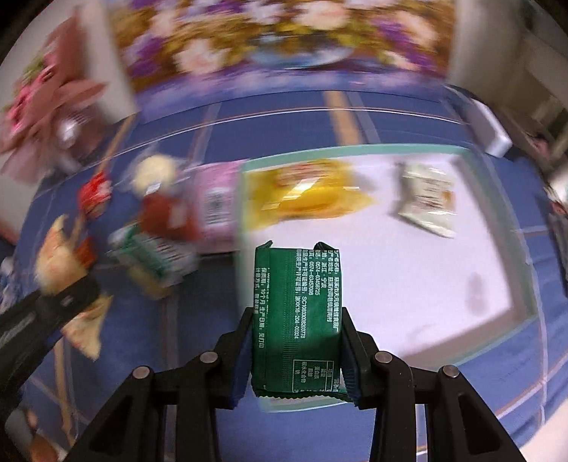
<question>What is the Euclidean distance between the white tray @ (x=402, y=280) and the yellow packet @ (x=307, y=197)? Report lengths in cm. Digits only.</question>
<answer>11.2</answer>
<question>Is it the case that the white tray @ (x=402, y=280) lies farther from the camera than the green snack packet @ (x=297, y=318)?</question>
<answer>yes</answer>
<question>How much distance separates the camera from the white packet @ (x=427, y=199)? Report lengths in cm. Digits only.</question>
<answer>20.0</answer>
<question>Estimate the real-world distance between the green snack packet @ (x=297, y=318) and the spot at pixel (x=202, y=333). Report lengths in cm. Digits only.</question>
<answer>13.1</answer>
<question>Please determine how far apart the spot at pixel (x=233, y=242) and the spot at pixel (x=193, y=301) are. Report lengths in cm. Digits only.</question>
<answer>6.9</answer>
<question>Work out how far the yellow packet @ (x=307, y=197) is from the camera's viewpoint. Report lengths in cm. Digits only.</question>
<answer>19.2</answer>
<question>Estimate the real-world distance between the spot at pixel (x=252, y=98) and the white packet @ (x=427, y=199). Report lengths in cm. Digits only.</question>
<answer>31.8</answer>
